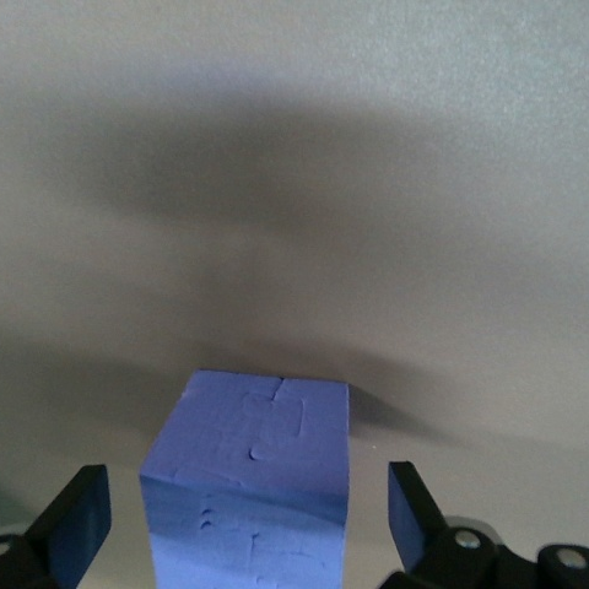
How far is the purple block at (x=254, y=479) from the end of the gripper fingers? 29 millimeters.
